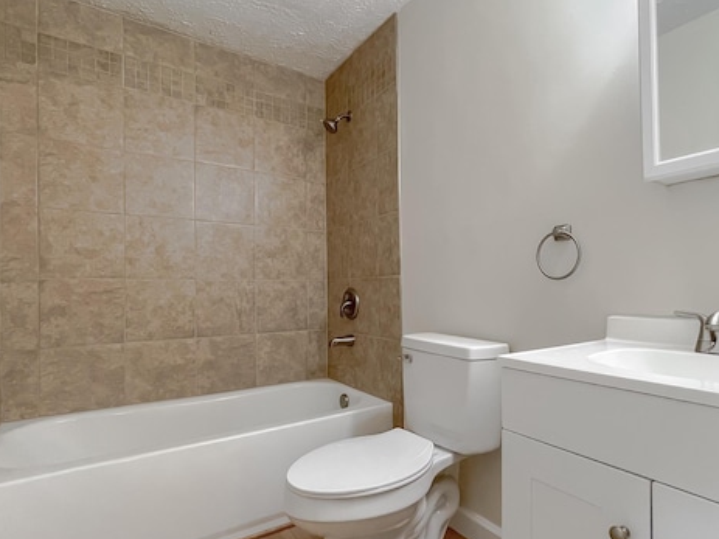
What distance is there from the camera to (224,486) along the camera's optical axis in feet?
5.51

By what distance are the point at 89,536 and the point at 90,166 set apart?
152cm

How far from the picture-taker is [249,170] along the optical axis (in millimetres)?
2494

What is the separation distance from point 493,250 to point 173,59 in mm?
1908

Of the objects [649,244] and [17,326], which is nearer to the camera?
[649,244]

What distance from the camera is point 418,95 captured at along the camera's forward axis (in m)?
1.93

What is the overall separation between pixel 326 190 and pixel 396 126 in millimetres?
767

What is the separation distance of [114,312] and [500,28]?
2068mm

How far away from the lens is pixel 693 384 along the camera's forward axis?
60 cm

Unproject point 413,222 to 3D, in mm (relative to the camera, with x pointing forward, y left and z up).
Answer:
(1950, -264, 212)

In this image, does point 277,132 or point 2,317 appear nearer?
point 2,317

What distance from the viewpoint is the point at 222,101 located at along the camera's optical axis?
245 centimetres

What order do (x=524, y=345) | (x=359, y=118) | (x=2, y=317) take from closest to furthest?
(x=524, y=345) < (x=2, y=317) < (x=359, y=118)

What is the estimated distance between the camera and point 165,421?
84.7 inches

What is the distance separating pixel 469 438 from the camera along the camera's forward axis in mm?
1373

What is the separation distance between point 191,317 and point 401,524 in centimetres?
155

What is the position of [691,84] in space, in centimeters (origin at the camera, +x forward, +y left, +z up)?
(93, -79, 44)

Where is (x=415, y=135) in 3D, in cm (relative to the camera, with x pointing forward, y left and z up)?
(194, -27, 60)

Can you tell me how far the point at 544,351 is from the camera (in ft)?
3.16

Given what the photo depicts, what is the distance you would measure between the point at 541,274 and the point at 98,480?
1615mm

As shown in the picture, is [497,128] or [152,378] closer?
[497,128]

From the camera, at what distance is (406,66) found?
2020 mm

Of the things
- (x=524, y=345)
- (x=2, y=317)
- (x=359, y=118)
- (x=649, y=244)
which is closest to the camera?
(x=649, y=244)
